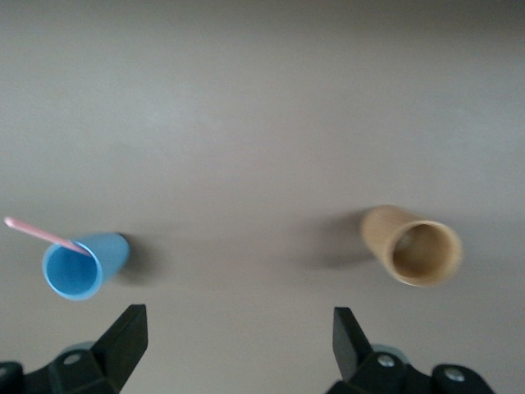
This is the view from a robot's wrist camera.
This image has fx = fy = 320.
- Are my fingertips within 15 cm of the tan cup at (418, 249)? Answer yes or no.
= no
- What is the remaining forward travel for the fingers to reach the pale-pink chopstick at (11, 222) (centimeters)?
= 20.1
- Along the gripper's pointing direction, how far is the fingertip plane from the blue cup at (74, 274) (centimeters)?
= 28.8
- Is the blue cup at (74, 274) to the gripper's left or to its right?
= left
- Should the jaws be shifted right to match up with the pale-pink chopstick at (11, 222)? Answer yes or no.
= no
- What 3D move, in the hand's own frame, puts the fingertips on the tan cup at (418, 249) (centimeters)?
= 23.1 to the right; 4.6 down; 27.6 forward
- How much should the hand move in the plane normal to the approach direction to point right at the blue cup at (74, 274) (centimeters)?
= 26.3 to the left; 8.5 down
